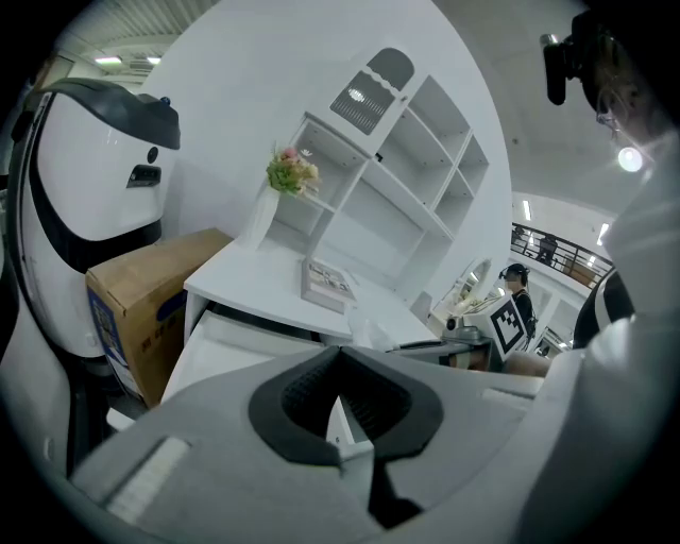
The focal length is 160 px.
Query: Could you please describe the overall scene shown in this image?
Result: The image is a wide-angle view of a bright indoor space, with a grey gripper in the foreground. White furniture with open shelves stands against a pale wall, and there is a floral arrangement on it. A person and an upper-level railing are visible in the background on the right.
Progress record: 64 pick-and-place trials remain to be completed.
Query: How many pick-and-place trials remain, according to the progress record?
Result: 64 trials
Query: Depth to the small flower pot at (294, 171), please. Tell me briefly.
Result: Around 42.3 cm.
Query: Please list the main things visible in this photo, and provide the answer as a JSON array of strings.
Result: ["gripper", "white desk", "white shelving unit", "white vase with flowers", "cardboard box", "white and black machine", "person wearing a dark cap", "black and white square marker", "railing", "ceiling lights"]
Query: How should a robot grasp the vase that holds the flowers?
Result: Gently by its body, keeping it upright.
